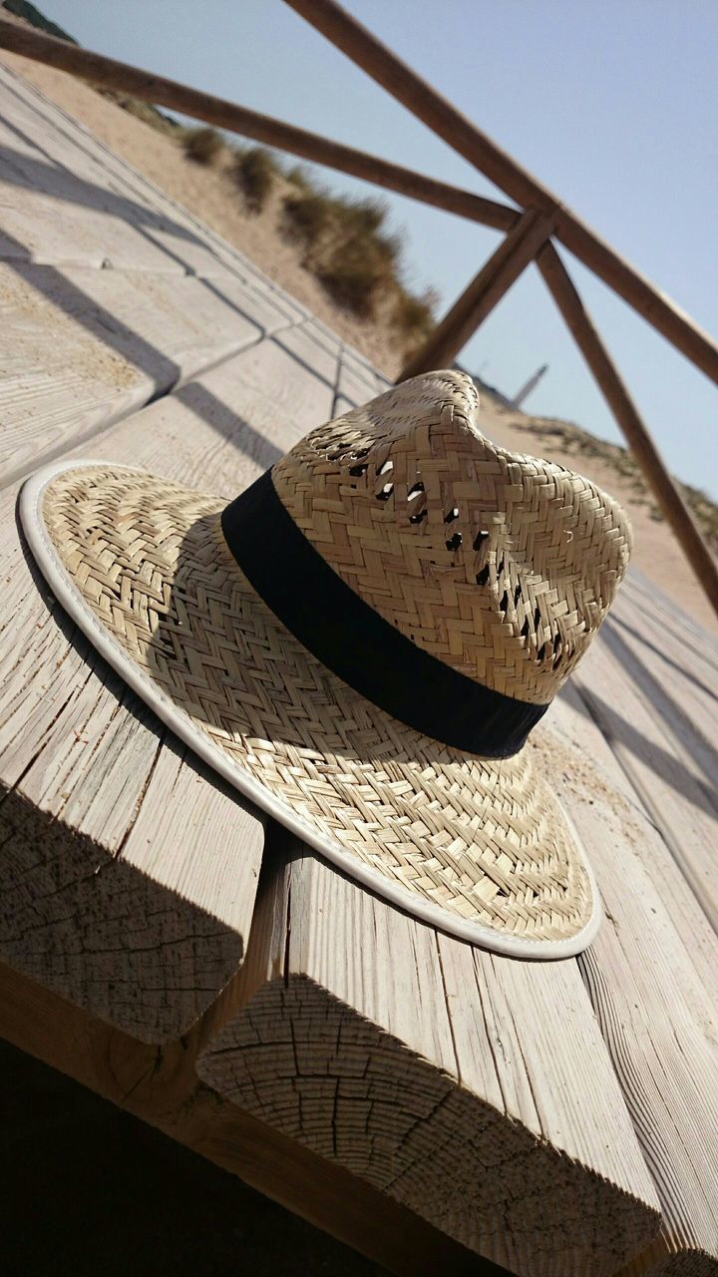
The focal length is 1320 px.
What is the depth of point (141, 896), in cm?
46.3
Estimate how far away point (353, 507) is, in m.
0.589
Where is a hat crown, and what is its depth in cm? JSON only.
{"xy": [459, 535], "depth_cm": 58.1}
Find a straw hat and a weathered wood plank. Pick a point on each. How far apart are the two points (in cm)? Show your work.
Straw hat: at (363, 642), depth ≈ 58.9 cm
Weathered wood plank: at (432, 1072), depth ≈ 47.5 cm
Offset across the image ≈ 15.6 cm
Depth offset = 58.9 − 47.5 = 11.4 cm
Total distance = √(offset across the image² + depth offset²) = √(15.6² + 11.4²) = 19.3 cm
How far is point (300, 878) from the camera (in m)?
0.512
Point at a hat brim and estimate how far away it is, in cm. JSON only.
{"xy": [301, 721], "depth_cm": 56.5}
